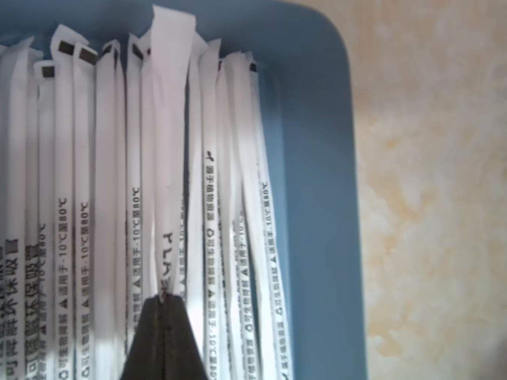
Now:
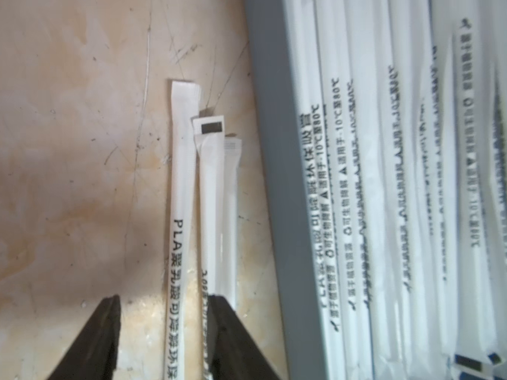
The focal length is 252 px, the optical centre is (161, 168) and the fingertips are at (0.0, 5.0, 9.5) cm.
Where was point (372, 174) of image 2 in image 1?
[103, 305]
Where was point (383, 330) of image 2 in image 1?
out of view
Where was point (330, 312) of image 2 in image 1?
out of view
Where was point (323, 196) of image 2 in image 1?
[40, 331]
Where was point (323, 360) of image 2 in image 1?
out of view
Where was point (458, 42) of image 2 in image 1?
[205, 171]
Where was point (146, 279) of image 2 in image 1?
out of view
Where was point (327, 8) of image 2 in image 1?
[63, 120]
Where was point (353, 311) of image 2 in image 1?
out of view
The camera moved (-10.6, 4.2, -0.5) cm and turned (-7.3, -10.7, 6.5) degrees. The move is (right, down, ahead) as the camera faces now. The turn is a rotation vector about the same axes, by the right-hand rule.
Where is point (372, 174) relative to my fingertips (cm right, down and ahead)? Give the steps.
Same point in image 1: (103, 305)
Lens distortion: small
With the camera's turn undone = (103, 305) rotated by (7.3, 10.7, -6.5) degrees = (166, 266)
Parallax in x = 166 - 372 = -206 px
Pixels from centre = 166 - 161 = 5 px
Depth = (focal length * move right - pixels from centre * move ahead) / parallax = (252 * (-10.6) - 5 * (-0.5)) / (-206) = (-2671.2 - (-2.5)) / (-206) = -2668.7 / (-206) = 13.0 cm
Right of the camera = (x - centre x) * depth / focal length = (372 - 161) * 13.0 / 252 = 10.9 cm
Down from the camera = (y - centre y) * depth / focal length = (174 - 168) * 13.0 / 252 = 0.3 cm
From the fingertips = (right, down, depth) - fingertips = (10.9, 0.3, 13.0) - (0.0, 5.0, 9.5) = (10.9, -4.7, 3.5) cm
Between the fingers? no
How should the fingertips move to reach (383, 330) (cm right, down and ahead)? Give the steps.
Same point in image 1: out of view, so can't triangulate
Depth ≈ 13.1 cm
Right of the camera ≈ 11.6 cm
Down from the camera ≈ 8.0 cm
From the fingertips = (right, down, depth) - fingertips = (11.6, 8.0, 13.1) - (0.0, 5.0, 9.5) = (11.6, 3.0, 3.6) cm
Between the fingers? no
